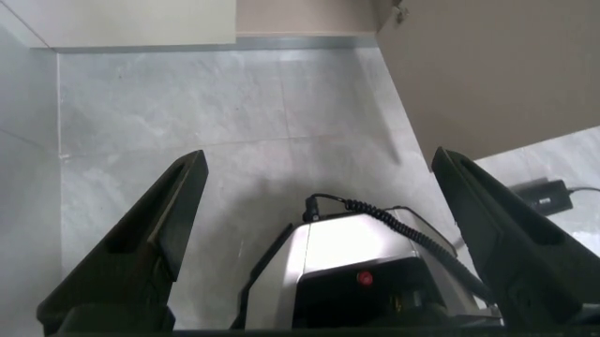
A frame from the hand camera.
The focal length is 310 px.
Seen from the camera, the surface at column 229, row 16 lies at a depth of 65 centimeters.
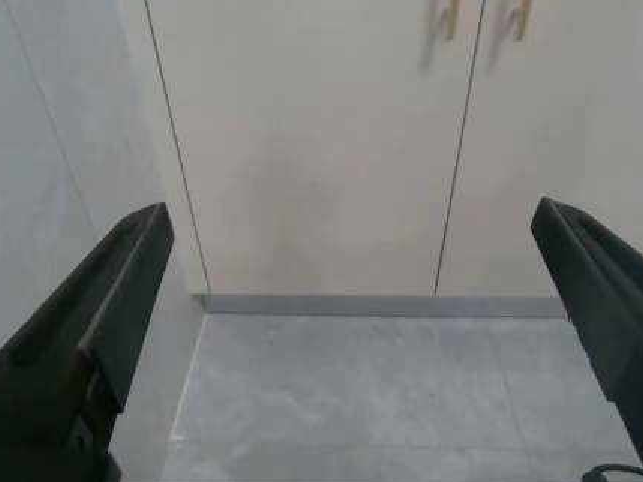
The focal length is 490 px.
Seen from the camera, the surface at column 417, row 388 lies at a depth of 86 centimeters.
